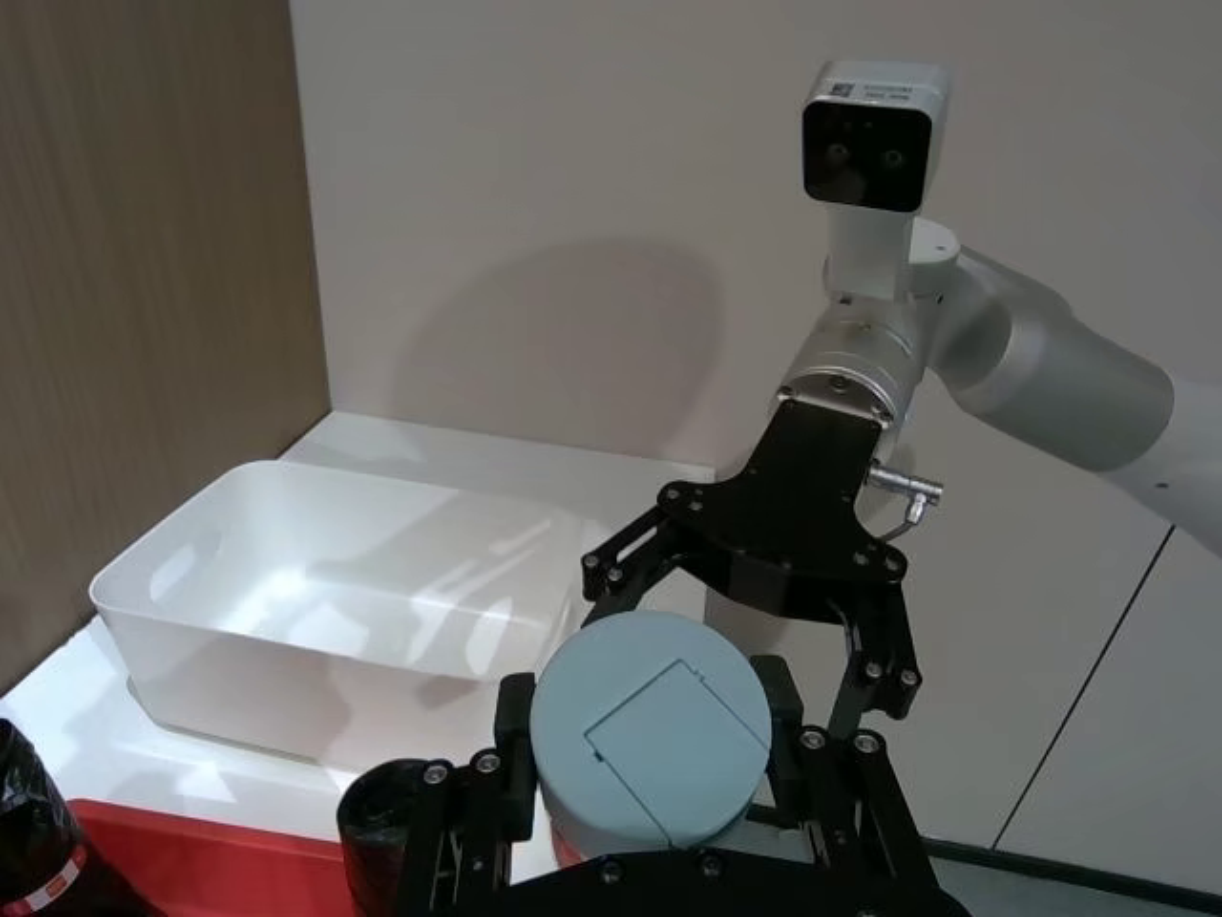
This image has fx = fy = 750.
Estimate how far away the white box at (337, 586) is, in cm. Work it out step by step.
Real size ≈ 22.6 cm
Opposite edges: (309, 757), (356, 475)
Size in the image = √((356 - 309)² + (757 - 475)²) = 286 px
Distance = focal length × real size / size in the image = 750 × 22.6 / 286 = 59.3 cm
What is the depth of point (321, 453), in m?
0.874
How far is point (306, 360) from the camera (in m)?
0.895
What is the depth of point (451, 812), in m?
0.149
